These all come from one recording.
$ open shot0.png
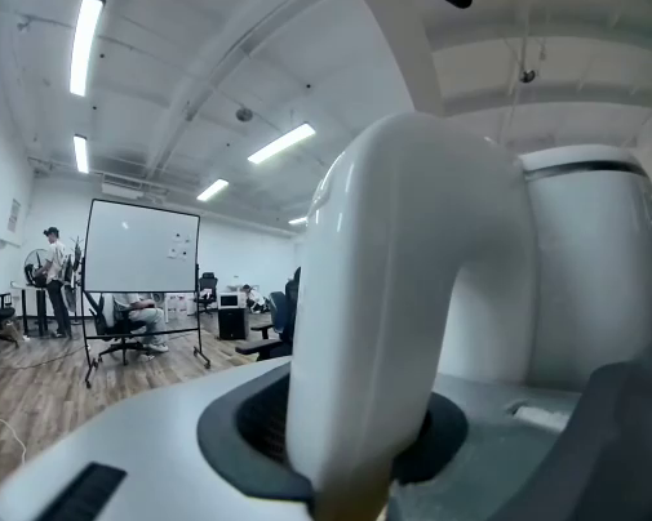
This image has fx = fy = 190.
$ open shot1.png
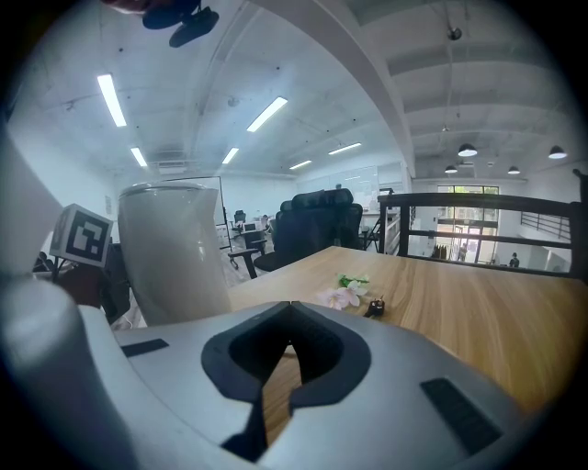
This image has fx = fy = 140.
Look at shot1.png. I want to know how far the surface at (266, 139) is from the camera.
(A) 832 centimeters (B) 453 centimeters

(B)

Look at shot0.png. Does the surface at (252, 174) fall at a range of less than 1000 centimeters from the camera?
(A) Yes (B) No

(A)

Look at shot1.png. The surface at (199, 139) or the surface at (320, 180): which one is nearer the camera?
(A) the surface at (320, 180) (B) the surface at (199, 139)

(B)

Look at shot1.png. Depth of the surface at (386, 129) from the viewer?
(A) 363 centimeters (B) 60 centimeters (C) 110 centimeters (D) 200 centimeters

(A)

